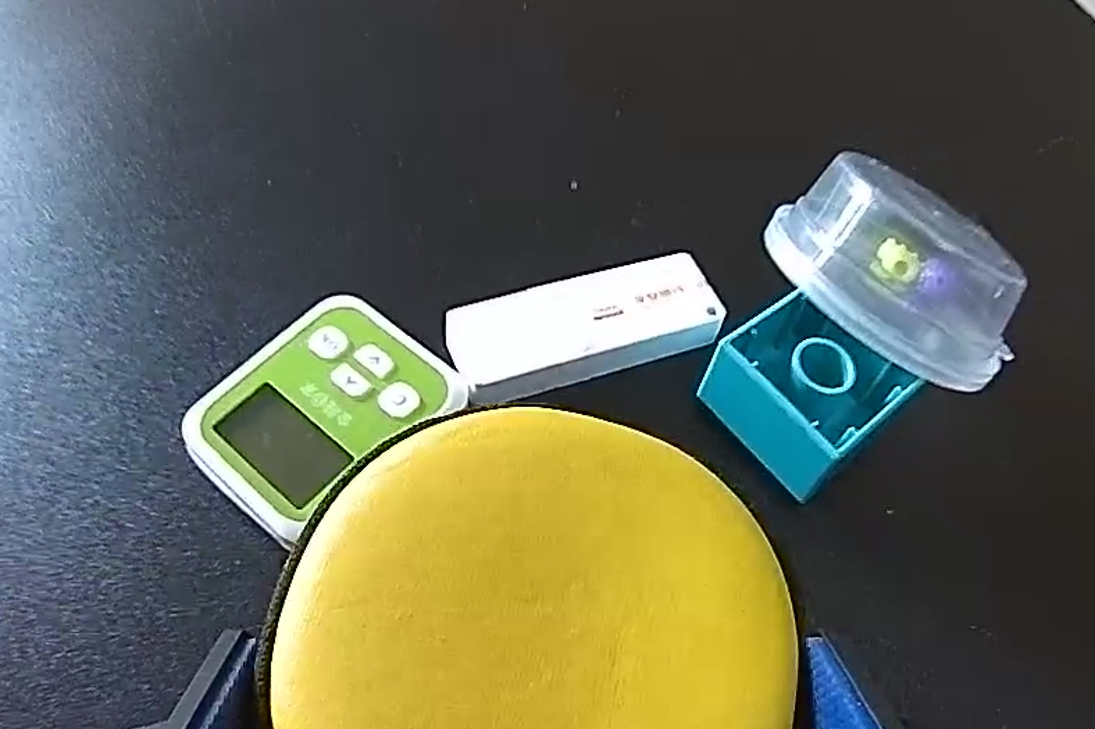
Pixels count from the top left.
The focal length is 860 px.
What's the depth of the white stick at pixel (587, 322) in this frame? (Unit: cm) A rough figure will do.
17

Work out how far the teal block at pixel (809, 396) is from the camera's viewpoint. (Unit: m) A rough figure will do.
0.15

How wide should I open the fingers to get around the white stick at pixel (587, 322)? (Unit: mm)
22

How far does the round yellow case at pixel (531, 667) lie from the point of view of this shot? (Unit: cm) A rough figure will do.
10

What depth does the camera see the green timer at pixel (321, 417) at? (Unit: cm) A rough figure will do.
16

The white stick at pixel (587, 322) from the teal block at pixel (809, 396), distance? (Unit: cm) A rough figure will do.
5

